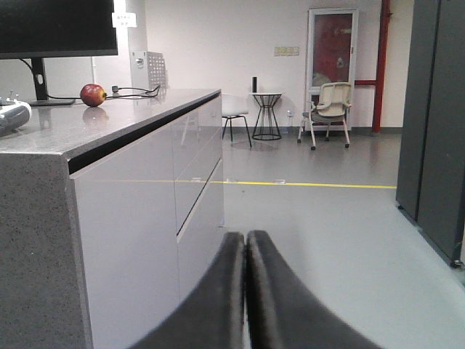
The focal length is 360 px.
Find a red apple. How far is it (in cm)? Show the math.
Pixel: (92, 94)
Edges: (84, 103), (100, 86)
Apparent size = sqrt((100 - 84)**2 + (103 - 86)**2) = 23 px
True size ~ 7.7 cm
Distance from the camera = focal length * true size / apparent size = 360 * 7.7 / 23 = 120.5 cm
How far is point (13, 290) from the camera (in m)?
0.604
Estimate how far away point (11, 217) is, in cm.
57.0
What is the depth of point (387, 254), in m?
2.106
